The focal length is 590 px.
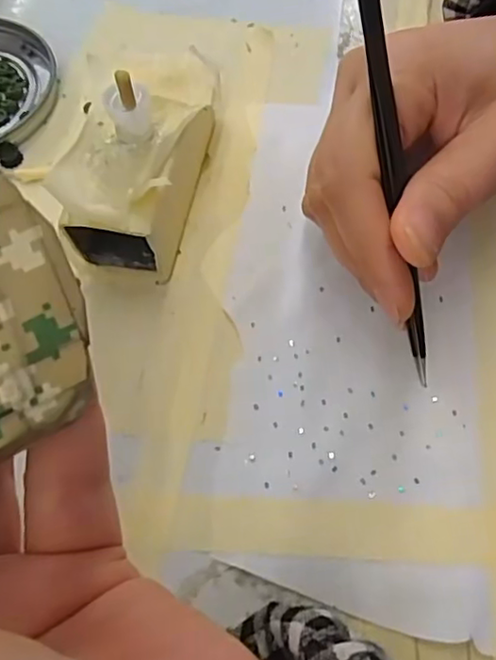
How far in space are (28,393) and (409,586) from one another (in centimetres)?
11.9

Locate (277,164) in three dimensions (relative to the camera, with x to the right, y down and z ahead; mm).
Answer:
(12, -68, 234)

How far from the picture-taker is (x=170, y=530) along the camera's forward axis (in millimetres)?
186

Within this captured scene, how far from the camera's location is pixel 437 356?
7.77 inches

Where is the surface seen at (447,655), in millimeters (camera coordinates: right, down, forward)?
(54, 85, 165)

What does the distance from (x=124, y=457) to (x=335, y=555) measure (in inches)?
2.72

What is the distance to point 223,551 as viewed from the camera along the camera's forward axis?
0.601 feet

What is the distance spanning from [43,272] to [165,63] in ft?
0.449

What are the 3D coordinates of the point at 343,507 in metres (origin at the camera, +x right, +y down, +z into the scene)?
(0.029, 0.051, 0.182)

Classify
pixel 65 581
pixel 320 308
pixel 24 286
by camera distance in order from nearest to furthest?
pixel 24 286 → pixel 65 581 → pixel 320 308

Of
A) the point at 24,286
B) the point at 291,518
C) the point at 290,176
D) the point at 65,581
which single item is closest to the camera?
the point at 24,286

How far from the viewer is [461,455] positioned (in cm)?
18.4

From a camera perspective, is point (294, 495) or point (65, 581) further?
point (294, 495)

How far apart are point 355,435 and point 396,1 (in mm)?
215

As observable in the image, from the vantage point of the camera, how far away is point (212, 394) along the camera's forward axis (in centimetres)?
20.0

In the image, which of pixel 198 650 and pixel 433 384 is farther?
pixel 433 384

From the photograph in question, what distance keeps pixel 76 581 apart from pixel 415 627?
0.090 meters

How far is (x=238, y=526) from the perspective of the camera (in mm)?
185

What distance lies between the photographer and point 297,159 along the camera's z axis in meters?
0.234

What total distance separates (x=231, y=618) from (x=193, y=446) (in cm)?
4.7

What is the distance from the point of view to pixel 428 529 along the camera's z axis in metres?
0.177

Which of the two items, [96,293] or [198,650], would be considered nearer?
[198,650]

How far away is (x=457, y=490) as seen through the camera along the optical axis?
0.590 ft
